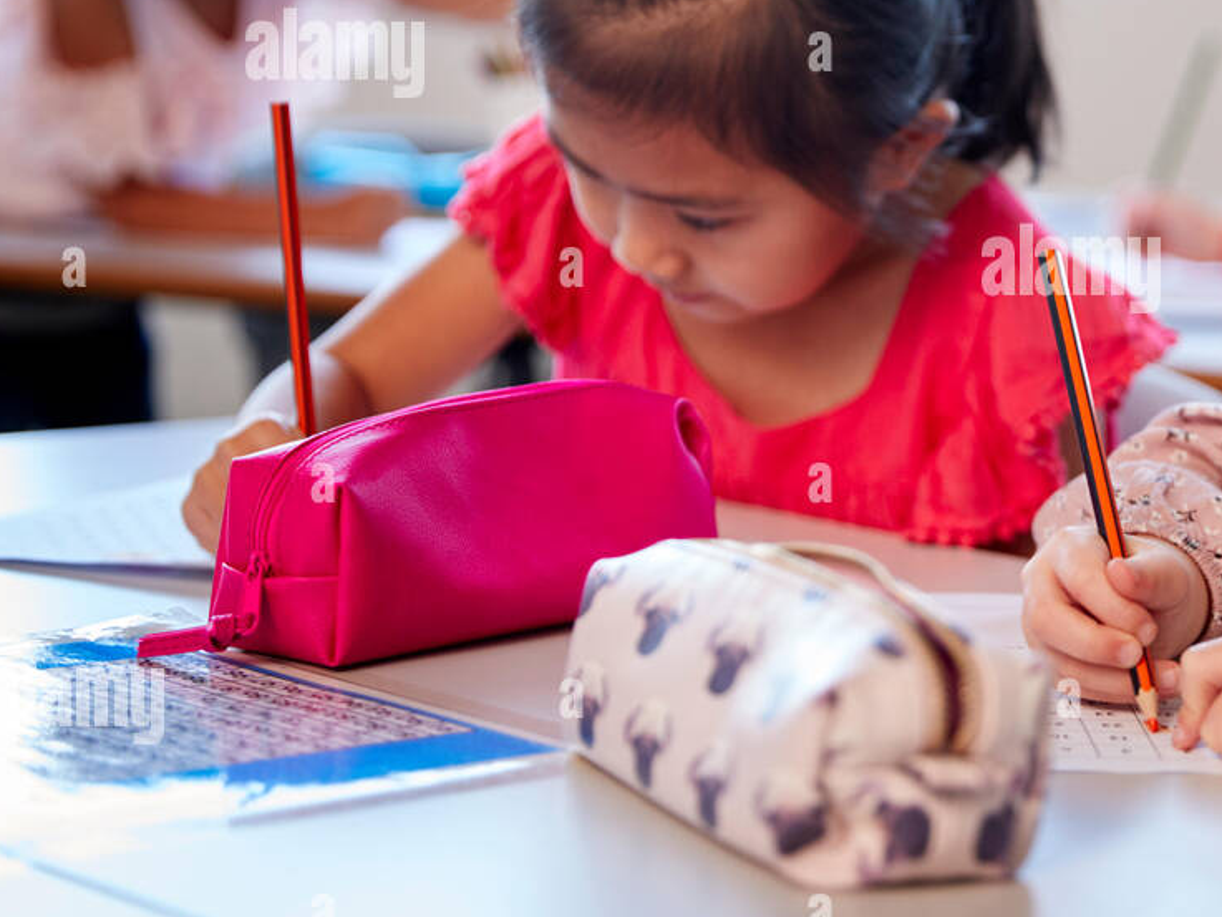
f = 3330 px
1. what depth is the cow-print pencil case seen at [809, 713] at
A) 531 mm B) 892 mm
B)
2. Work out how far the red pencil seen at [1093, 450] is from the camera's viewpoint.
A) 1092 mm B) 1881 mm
A)
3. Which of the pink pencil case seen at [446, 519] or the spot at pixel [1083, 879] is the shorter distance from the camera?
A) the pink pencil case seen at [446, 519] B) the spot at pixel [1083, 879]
B)
